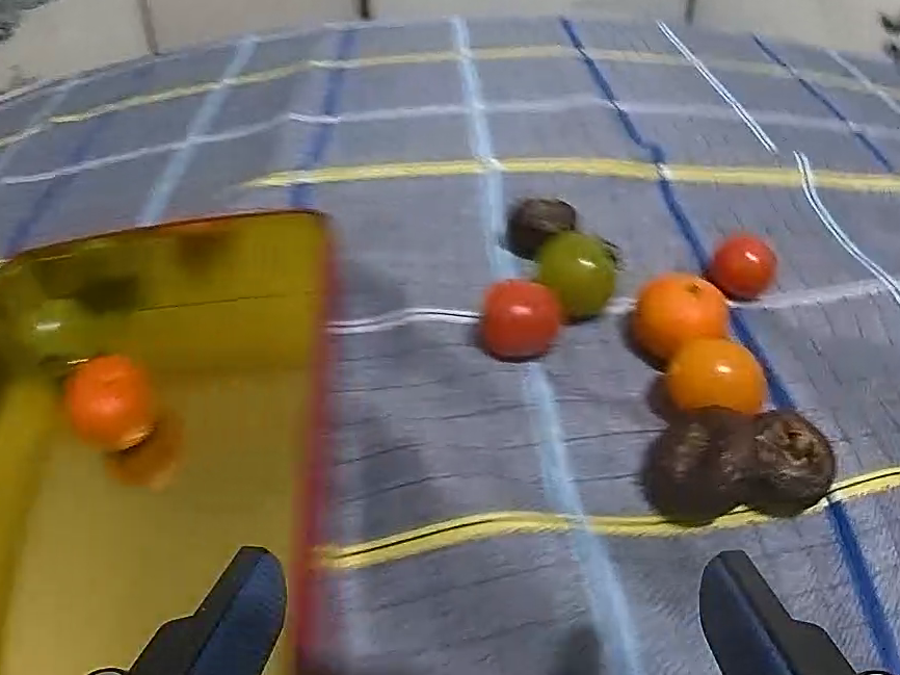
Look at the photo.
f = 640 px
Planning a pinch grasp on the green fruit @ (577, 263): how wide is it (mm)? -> ~30 mm.
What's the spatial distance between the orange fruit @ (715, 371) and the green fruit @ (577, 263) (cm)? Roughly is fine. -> ~8 cm.
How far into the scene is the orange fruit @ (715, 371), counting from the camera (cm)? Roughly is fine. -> ~22 cm.
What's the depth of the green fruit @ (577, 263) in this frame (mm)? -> ~263 mm.
